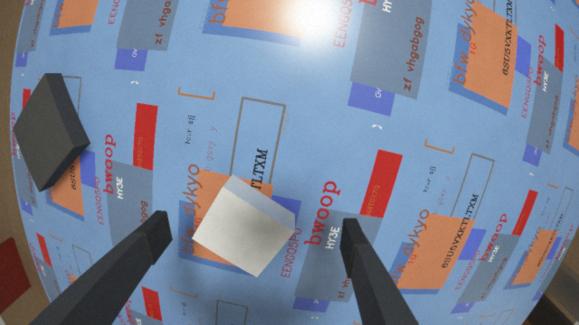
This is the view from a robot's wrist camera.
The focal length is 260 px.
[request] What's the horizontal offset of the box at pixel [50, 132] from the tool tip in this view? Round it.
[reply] 19 cm left
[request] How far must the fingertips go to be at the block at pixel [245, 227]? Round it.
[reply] ~4 cm
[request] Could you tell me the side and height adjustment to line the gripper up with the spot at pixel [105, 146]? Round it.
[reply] 14 cm left, 3 cm up
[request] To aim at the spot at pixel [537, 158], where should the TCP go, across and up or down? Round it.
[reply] 27 cm right, 3 cm up
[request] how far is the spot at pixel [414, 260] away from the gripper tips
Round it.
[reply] ~16 cm
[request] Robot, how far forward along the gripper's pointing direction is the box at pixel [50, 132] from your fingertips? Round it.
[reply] ~4 cm
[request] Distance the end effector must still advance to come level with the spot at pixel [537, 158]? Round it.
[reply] ~6 cm
